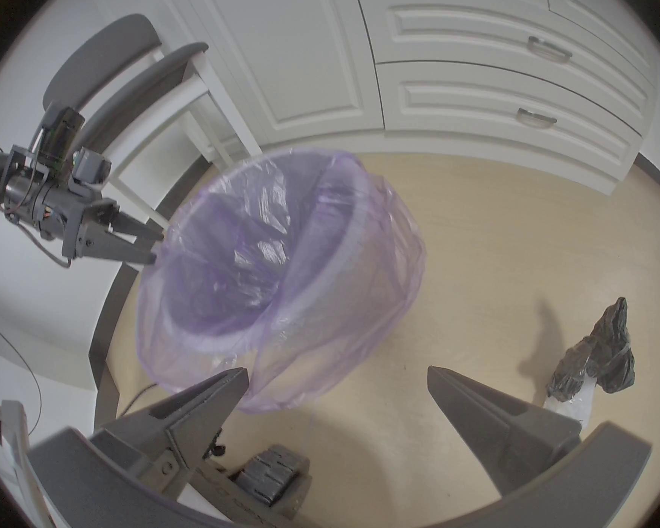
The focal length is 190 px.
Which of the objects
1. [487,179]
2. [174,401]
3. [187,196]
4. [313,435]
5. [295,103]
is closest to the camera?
[174,401]

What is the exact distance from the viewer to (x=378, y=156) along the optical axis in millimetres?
554

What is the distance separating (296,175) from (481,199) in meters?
0.423

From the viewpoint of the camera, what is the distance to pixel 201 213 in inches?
8.76

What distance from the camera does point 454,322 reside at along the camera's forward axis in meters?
0.277

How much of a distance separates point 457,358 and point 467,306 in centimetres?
8.9

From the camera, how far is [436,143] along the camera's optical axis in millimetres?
465

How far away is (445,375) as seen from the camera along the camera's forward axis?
0.073 meters

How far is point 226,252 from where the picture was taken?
26.0cm

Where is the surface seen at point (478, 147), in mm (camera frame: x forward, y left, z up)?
(415, -407, 328)

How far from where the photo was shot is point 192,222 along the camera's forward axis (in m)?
0.214

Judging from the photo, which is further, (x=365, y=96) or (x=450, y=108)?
(x=365, y=96)

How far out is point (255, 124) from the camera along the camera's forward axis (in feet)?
1.873

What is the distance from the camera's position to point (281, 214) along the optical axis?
282mm

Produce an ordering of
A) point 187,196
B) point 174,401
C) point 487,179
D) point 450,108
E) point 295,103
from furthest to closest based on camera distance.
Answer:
point 187,196 > point 295,103 > point 487,179 > point 450,108 > point 174,401

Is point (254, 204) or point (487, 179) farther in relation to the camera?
point (487, 179)

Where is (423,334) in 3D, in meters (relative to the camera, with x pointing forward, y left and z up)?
(0.284, -0.152, -0.112)

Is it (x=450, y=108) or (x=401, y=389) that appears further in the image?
(x=450, y=108)

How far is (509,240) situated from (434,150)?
337 mm

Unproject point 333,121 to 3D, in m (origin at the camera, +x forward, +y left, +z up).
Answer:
(0.503, -0.008, 0.418)

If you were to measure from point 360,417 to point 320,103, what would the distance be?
0.721 m

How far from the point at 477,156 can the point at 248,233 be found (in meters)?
0.628

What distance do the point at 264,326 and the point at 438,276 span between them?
32.1 centimetres
